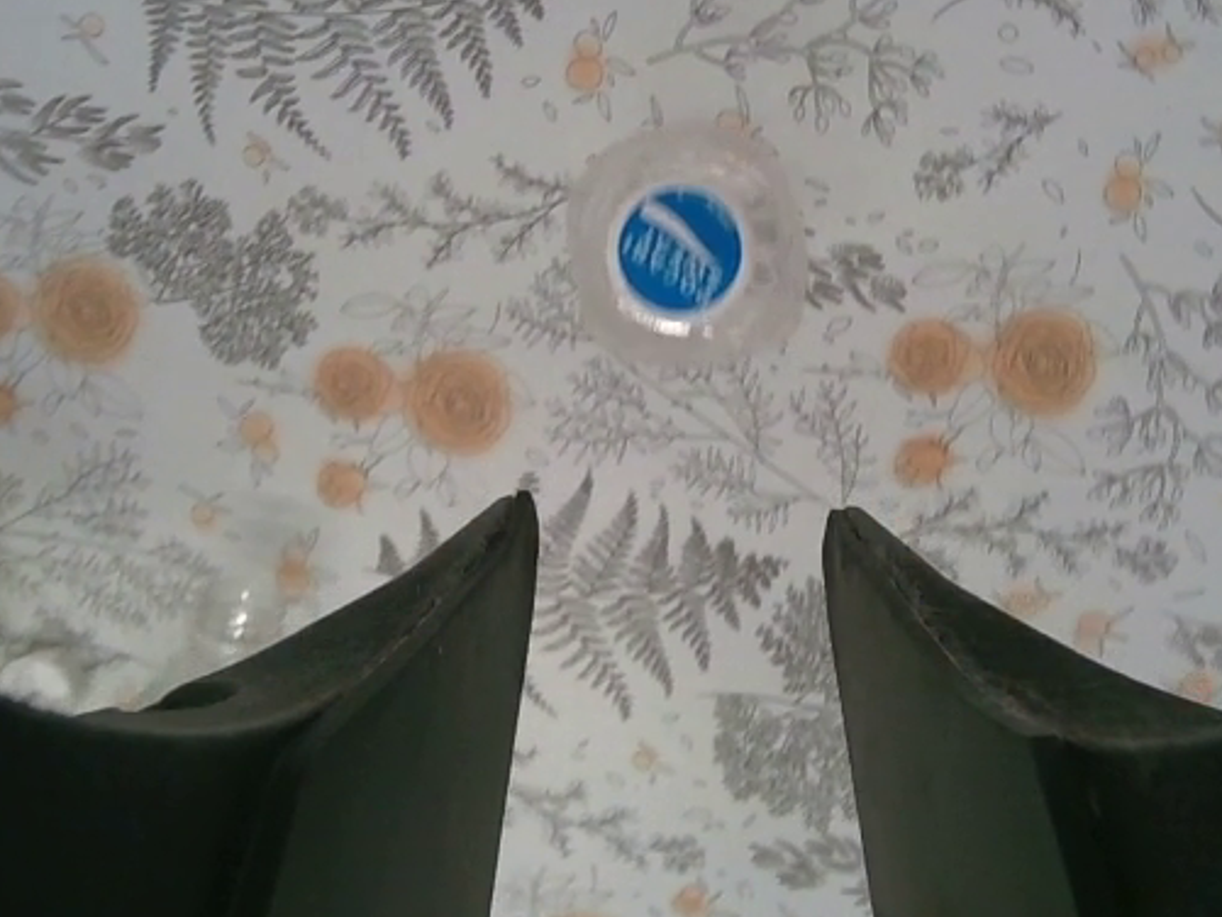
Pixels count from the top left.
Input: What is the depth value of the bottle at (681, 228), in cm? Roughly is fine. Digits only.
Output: 19
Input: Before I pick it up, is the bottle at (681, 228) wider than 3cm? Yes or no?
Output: yes
